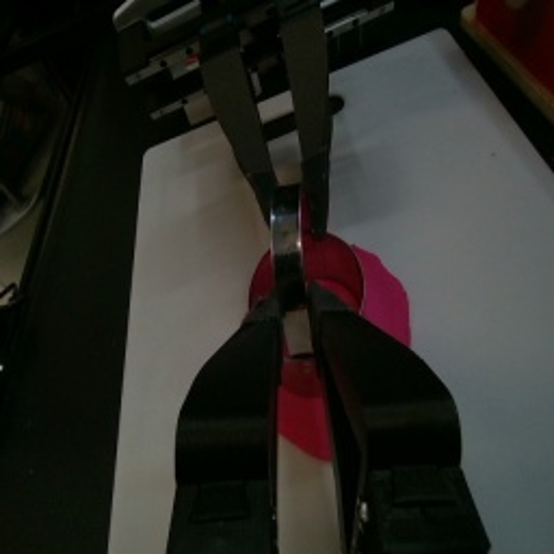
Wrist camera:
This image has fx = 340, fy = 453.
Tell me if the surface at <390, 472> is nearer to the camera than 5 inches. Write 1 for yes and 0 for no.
1
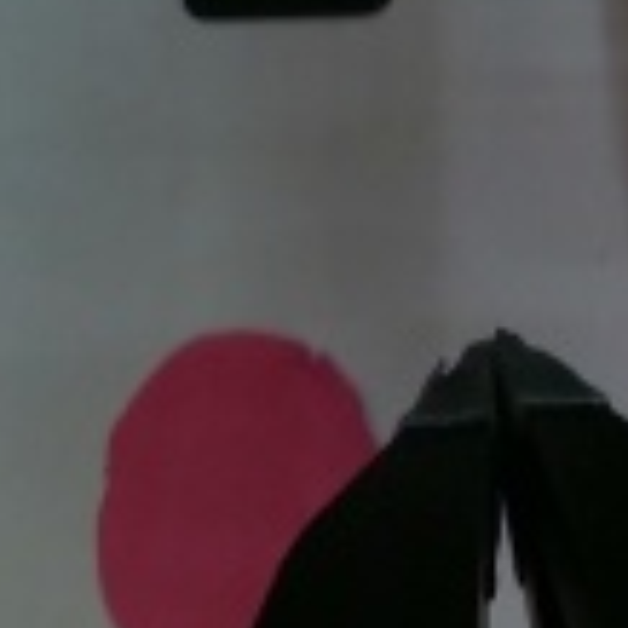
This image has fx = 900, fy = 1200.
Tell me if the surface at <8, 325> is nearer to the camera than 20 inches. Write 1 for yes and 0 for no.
1
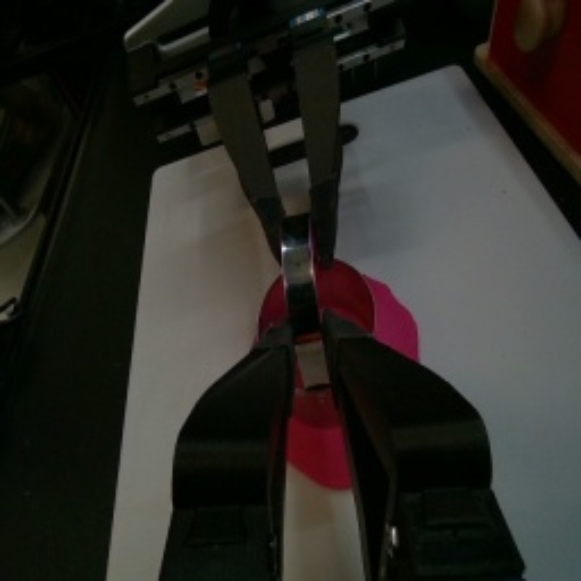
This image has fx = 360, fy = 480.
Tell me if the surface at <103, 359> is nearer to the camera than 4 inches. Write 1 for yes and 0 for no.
0
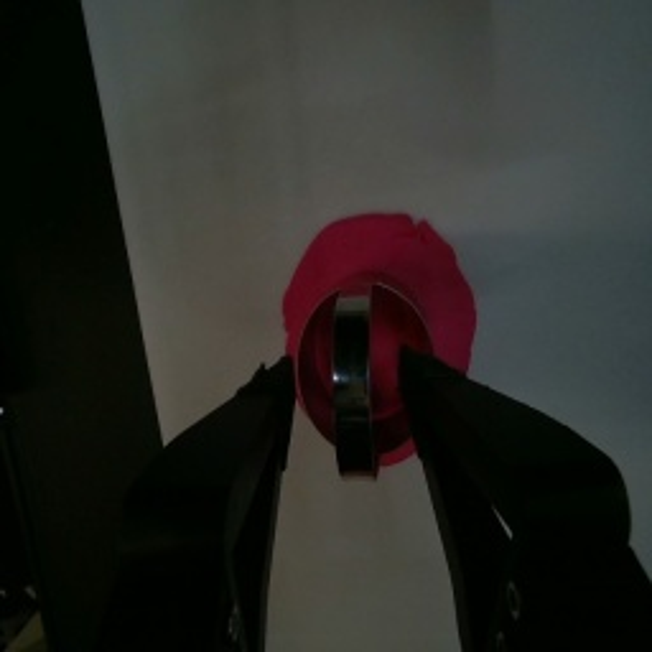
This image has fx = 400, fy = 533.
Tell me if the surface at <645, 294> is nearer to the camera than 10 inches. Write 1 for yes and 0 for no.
1
